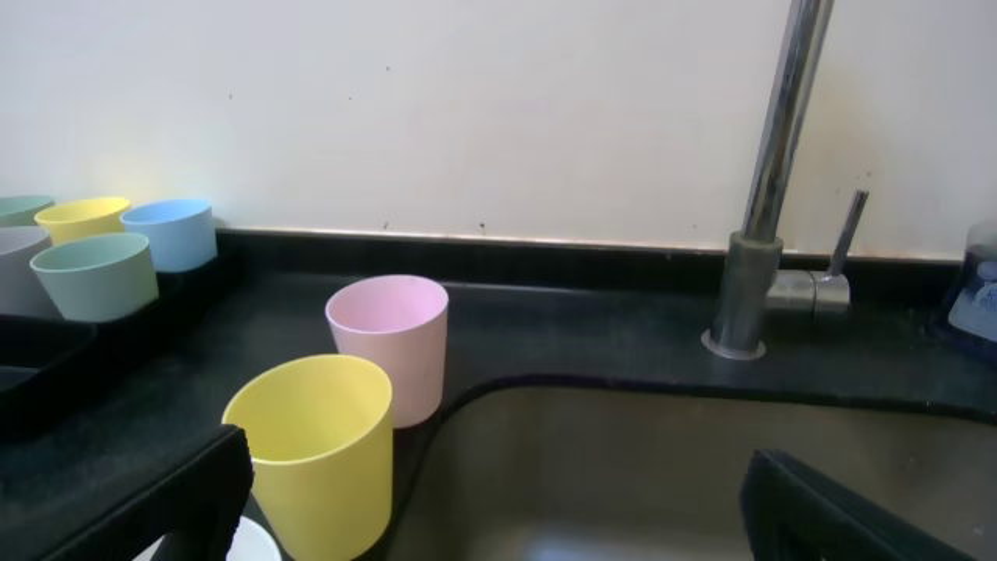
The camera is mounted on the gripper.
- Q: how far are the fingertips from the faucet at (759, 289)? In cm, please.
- 33.9 cm.
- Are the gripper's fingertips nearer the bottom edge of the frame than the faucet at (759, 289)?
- Yes.
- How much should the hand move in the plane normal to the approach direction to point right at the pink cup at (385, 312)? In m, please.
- Aligning the claw with the pink cup at (385, 312) in gripper coordinates takes 0.081 m left and 0.110 m down.
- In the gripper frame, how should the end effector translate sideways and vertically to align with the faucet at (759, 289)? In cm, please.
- The in-plane displacement from the gripper axis to the faucet at (759, 289) amounts to 19.0 cm right and 10.7 cm down.
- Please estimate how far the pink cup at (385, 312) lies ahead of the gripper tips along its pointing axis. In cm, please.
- The pink cup at (385, 312) is 22.8 cm ahead.
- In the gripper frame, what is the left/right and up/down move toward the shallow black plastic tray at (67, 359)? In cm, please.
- To center the shallow black plastic tray at (67, 359) on the tool axis, the gripper moves 29.7 cm left and 13.5 cm down.
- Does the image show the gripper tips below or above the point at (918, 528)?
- The gripper tips appear above the point at (918, 528) in the image.
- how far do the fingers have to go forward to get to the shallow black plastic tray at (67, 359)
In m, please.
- The shallow black plastic tray at (67, 359) is 0.202 m ahead.
